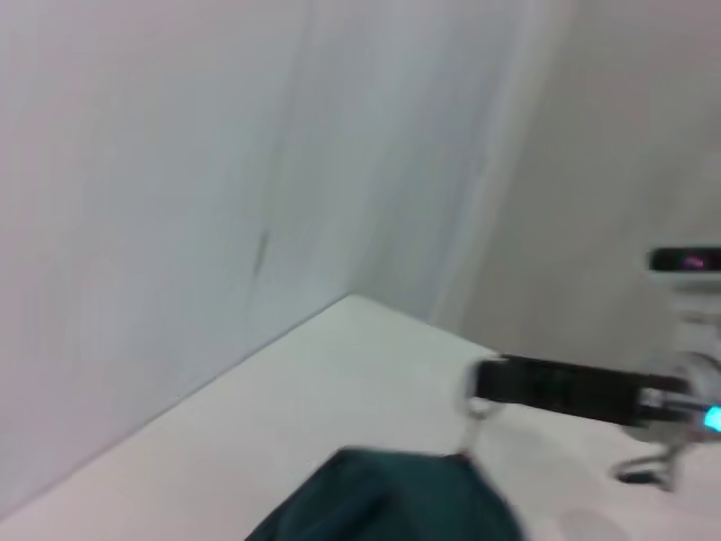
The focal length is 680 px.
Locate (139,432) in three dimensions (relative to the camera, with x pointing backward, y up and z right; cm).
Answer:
(-58.9, -13.5, -18.2)

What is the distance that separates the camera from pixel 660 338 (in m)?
1.411

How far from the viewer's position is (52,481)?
19.93 inches

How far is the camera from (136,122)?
1.469 ft

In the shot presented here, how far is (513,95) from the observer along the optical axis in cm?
130.9

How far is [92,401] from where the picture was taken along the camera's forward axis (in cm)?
51.6

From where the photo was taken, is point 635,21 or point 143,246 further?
point 635,21

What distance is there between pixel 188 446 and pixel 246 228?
0.197 m

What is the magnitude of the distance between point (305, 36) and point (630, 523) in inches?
20.16

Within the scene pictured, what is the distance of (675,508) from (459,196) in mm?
702

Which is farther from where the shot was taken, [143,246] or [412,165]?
[412,165]

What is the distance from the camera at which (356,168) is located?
79.2 centimetres

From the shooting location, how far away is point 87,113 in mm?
409

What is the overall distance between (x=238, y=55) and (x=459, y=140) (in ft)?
2.136

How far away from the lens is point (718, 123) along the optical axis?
128.0 centimetres

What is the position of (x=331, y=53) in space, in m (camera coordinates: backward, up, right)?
(-0.639, 0.204, -0.020)

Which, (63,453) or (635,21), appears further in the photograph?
(635,21)
